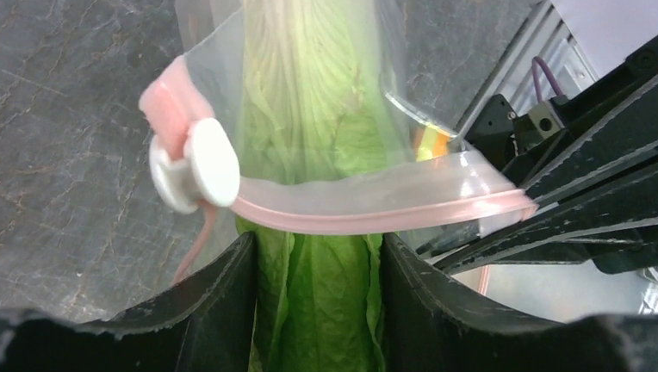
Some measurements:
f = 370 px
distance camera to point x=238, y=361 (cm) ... 10
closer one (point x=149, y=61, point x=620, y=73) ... point x=620, y=73
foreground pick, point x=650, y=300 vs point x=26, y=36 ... point x=26, y=36
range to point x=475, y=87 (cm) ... 51
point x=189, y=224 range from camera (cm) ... 33
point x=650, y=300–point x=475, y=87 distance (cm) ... 54
